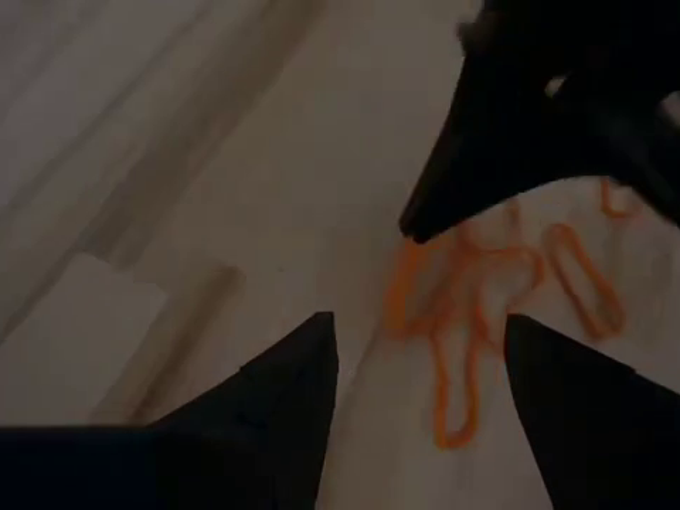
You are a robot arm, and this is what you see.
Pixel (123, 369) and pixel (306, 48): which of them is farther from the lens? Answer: pixel (306, 48)
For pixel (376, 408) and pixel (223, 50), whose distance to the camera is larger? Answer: pixel (223, 50)
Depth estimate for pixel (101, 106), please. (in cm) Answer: ~22.7 cm
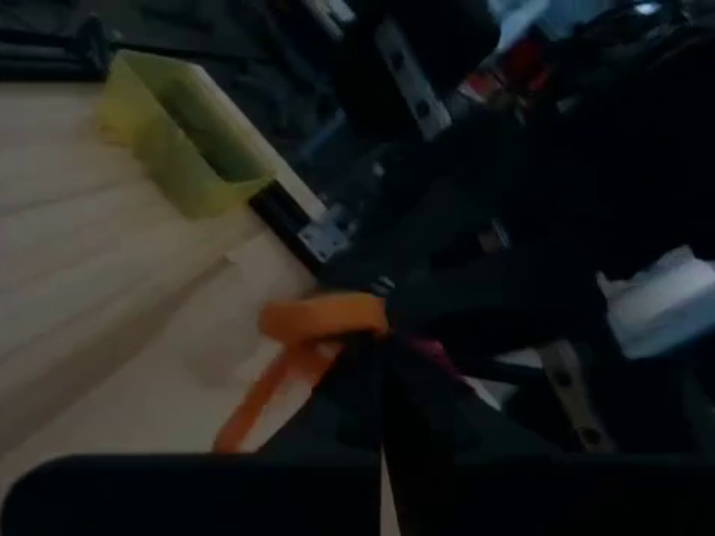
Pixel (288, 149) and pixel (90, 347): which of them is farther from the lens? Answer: pixel (288, 149)
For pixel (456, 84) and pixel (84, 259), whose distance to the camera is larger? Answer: pixel (84, 259)
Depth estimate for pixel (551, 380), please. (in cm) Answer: ~16.0 cm
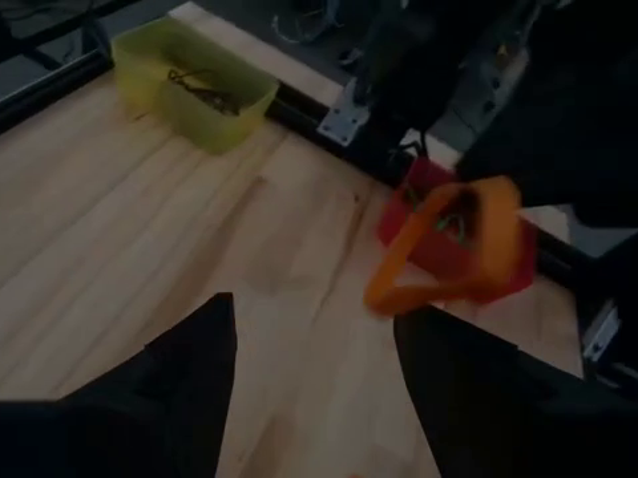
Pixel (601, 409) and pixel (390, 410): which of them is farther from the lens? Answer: pixel (390, 410)
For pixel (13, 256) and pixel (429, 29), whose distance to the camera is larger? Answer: pixel (429, 29)
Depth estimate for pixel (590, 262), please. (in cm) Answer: ~64.6 cm
